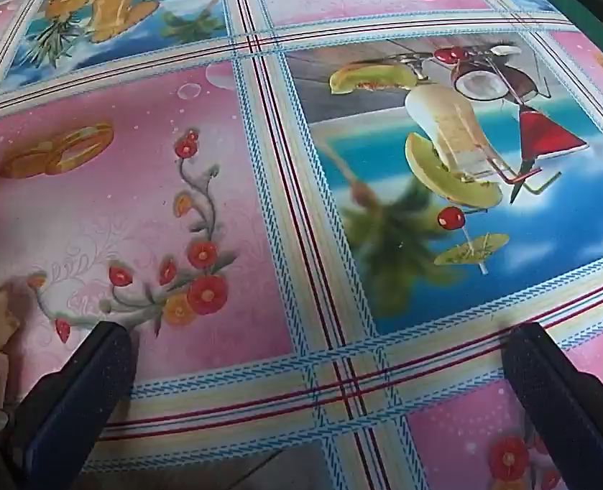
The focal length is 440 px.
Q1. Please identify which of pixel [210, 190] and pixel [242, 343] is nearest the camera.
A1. pixel [242, 343]

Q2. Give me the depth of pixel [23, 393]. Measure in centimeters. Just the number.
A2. 10.8

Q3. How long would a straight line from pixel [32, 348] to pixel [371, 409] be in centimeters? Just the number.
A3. 10.0

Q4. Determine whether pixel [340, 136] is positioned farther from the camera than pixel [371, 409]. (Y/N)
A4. Y

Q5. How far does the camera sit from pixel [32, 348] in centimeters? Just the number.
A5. 11.6

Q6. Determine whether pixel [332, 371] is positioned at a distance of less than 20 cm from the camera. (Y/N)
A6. Y

